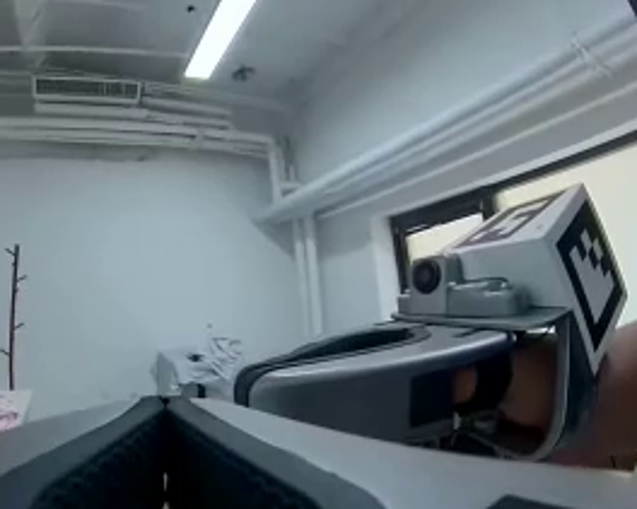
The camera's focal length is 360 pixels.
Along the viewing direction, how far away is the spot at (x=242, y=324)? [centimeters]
~351.9 cm
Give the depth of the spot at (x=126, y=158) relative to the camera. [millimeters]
~3067 mm
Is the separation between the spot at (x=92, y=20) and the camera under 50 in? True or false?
false
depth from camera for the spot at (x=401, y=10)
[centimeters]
~260.3 cm
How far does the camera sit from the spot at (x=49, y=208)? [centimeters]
~253.1 cm
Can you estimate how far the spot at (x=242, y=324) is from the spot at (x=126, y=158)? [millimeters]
~2009 mm
